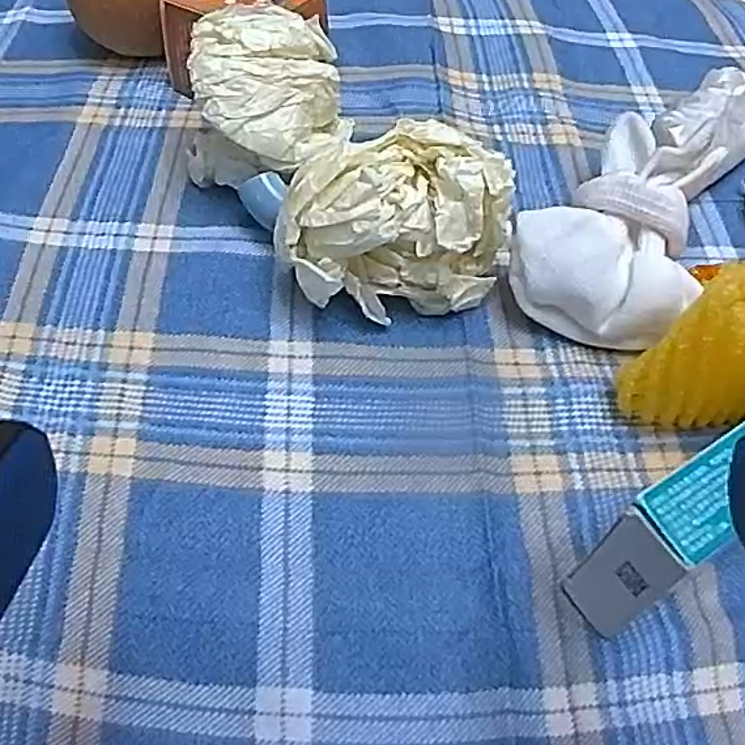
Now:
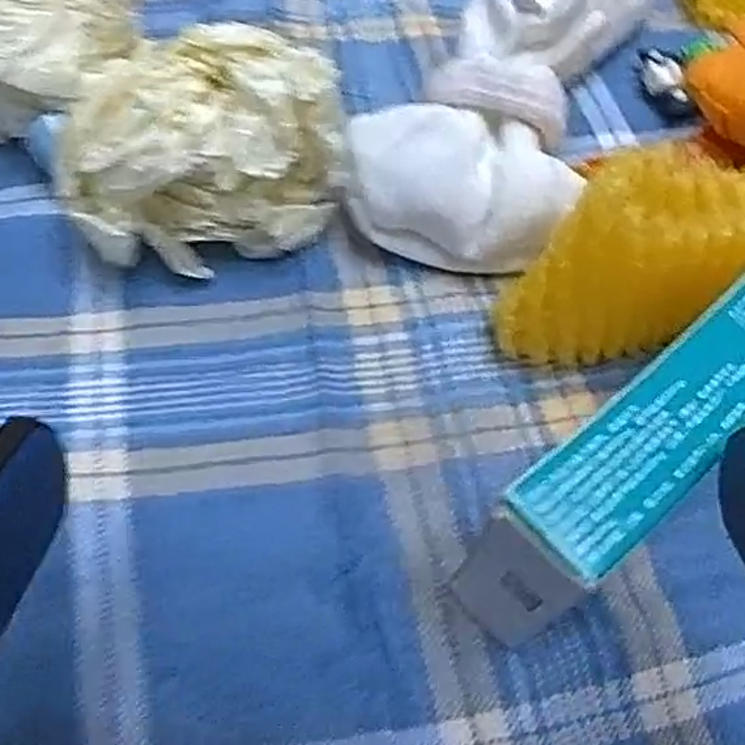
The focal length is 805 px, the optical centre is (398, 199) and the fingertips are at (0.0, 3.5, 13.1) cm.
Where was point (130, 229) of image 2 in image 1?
[338, 277]
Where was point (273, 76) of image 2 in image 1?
[473, 172]
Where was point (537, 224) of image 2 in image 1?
[660, 314]
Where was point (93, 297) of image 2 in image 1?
[286, 327]
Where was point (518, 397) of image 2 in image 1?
[626, 448]
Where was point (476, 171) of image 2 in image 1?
[616, 267]
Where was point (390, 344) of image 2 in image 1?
[531, 395]
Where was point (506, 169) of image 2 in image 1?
[639, 267]
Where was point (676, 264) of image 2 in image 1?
out of view
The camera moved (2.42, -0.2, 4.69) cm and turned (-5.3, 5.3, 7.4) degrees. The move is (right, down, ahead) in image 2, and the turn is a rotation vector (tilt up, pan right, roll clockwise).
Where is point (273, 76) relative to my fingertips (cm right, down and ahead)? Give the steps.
Match in image 1: (473, 172)
Lens distortion: small
Corrected for the turn = (473, 172) rotated by (5.3, -5.3, -7.4) degrees = (390, 93)
Disparity in x = 390 − 273 = 117 px
Pixels from centre = 390 − 398 = -8 px
Depth = (focal length × move right − pixels from centre × move ahead) / disparity = (805 × 2.42 − (-8) × 4.69) / 117 = (1948.1 − (-37.52)) / 117 = 1985.62 / 117 = 17.0 cm
Right of the camera = (x − centre x) × depth / focal length = (273 − 398) × 17.0 / 805 = -2.6 cm
Down from the camera = (y − centre y) × depth / focal length = (76 − 199) × 17.0 / 805 = -2.6 cm
From the fingertips = (right, down, depth) − fingertips = (-2.6, -2.6, 17.0) − (0.0, 3.5, 13.1) = (-2.6, -6.1, 3.9) cm
Would closing now pinch that exact spot? no
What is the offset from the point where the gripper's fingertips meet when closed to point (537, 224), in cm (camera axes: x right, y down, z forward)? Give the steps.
Match in image 1: (660, 314)
Lens distortion: too large to triangulate
Depth by eye ≈ 18.3 cm
Right of the camera = (x − centre x) × depth / focal length = (537 − 398) × 18.3 / 805 = 3.2 cm
Down from the camera = (y − centre y) × depth / focal length = (224 − 199) × 18.3 / 805 = 0.6 cm
From the fingertips = (right, down, depth) − fingertips = (3.2, 0.6, 18.3) − (0.0, 3.5, 13.1) = (3.2, -2.9, 5.2) cm
Would closing now pinch that exact spot? no
